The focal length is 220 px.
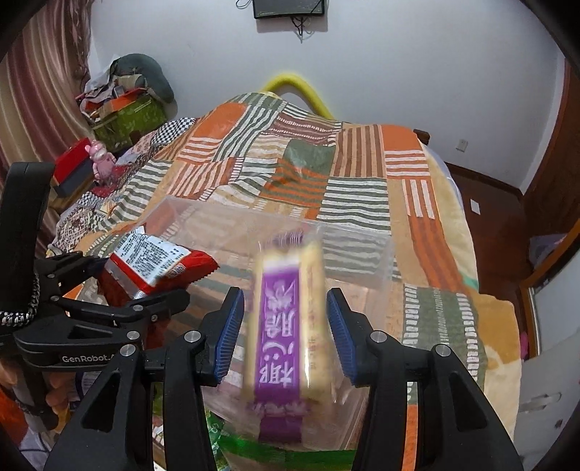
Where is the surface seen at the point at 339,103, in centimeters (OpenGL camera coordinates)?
(35.9, 87.2, -120.5)

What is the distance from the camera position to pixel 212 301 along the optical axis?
0.222 metres

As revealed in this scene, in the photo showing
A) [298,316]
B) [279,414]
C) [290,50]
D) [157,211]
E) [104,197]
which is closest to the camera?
[279,414]

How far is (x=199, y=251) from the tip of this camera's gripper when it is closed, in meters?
0.072

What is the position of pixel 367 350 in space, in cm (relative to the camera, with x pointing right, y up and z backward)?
(3.0, -4.0, -7.0)

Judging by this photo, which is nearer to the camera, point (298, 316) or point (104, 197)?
point (298, 316)

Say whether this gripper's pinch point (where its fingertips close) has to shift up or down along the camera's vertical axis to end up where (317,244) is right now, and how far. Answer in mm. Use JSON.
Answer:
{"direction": "up", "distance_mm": 34}

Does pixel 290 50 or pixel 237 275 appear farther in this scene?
pixel 290 50

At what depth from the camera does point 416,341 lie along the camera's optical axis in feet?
0.525

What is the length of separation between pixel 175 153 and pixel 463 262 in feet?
2.343

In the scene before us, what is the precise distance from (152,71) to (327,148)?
1499 mm

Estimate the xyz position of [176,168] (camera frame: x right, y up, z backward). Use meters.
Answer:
(-0.277, 0.188, -0.514)

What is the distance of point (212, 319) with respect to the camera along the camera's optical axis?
0.087m

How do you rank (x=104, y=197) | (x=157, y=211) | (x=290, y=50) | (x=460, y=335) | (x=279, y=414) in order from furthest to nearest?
(x=290, y=50)
(x=104, y=197)
(x=157, y=211)
(x=460, y=335)
(x=279, y=414)

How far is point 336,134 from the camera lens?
0.530m

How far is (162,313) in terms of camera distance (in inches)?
4.78

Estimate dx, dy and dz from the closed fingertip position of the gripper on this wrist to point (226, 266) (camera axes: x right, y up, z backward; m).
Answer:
(-0.067, 0.006, -0.124)

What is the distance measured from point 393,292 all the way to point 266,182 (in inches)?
12.37

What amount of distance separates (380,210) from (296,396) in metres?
0.350

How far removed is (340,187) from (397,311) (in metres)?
0.298

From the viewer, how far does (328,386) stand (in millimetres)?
75

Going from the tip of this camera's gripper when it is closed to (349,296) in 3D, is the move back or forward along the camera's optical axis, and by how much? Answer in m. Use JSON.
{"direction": "forward", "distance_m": 0.081}

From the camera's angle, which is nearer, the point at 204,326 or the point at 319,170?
the point at 204,326

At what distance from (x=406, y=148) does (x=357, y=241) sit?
0.419 meters

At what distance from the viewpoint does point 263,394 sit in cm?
7.3

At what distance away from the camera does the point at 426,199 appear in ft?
1.176

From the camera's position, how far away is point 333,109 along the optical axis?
1252 millimetres
